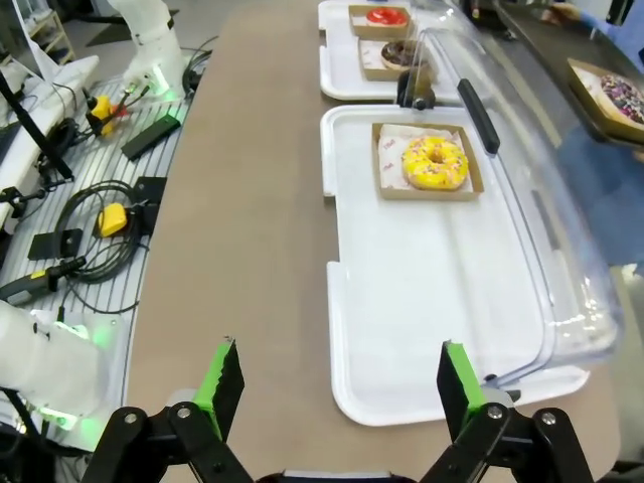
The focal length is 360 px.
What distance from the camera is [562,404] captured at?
33.4 cm

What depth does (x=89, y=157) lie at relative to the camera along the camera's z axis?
773 millimetres

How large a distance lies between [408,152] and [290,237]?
0.201 m

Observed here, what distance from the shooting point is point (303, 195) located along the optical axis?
0.495 metres

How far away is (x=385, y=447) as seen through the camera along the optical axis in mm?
334

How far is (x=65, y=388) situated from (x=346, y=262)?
0.445 m

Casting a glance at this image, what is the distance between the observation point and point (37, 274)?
22.00 inches

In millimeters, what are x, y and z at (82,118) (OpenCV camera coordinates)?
(-705, -386, 852)

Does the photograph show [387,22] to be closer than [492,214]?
No

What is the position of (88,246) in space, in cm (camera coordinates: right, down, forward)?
(-47.8, -0.9, 63.6)

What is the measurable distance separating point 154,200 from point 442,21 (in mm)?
607

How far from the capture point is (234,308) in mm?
416

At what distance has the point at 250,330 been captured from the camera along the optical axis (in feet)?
1.318

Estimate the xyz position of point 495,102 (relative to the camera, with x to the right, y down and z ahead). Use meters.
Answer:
(0.170, -0.146, 0.312)

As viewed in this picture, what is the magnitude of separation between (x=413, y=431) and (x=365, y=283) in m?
0.174

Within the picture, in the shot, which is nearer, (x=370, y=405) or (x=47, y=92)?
(x=370, y=405)

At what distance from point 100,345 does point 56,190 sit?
1.520 ft

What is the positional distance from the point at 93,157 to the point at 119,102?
18.3cm

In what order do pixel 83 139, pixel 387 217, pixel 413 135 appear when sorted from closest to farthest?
pixel 387 217 → pixel 413 135 → pixel 83 139

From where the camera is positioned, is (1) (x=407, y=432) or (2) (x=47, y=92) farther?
(2) (x=47, y=92)

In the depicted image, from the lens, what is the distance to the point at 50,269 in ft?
1.849

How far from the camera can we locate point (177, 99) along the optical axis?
2.785ft

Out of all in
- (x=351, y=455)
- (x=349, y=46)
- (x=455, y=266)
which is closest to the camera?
(x=351, y=455)
